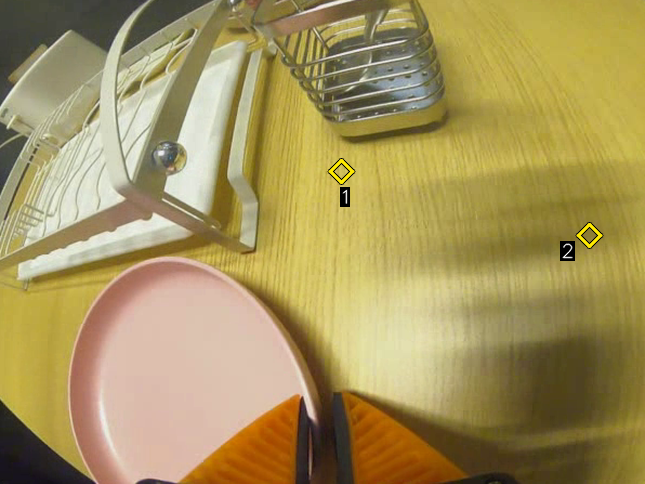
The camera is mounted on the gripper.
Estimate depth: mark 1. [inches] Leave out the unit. 7.8
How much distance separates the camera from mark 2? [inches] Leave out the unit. 5.0
